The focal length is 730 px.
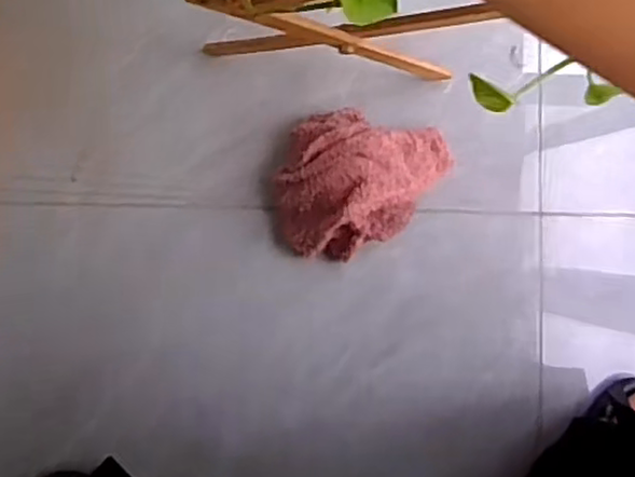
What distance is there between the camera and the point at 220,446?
0.69 metres

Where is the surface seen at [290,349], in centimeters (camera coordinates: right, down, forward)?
(-2.5, 10.4, 70.6)

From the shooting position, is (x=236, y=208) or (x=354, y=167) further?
(x=236, y=208)

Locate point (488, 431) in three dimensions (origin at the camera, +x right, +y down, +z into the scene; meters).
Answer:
(0.169, 0.189, 0.729)

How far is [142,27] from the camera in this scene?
693 millimetres

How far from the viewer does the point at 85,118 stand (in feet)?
2.25

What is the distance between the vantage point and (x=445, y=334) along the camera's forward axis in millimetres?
713

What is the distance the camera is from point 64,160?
677 mm

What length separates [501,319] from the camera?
0.72 meters

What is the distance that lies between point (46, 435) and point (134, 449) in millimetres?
82

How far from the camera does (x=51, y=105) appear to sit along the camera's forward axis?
0.68 meters

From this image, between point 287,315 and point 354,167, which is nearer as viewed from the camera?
point 354,167

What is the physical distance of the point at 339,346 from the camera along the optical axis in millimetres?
701

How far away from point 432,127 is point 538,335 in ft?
0.75

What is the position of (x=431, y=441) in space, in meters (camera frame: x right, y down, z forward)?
(0.113, 0.199, 0.731)

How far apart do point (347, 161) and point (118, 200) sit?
218 mm

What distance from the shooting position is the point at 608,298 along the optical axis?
747 mm

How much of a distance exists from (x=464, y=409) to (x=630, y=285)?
21.3 cm

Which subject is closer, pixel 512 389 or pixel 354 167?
pixel 354 167

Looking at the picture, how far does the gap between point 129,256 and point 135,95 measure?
0.498 ft

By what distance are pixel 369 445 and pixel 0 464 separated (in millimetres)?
335
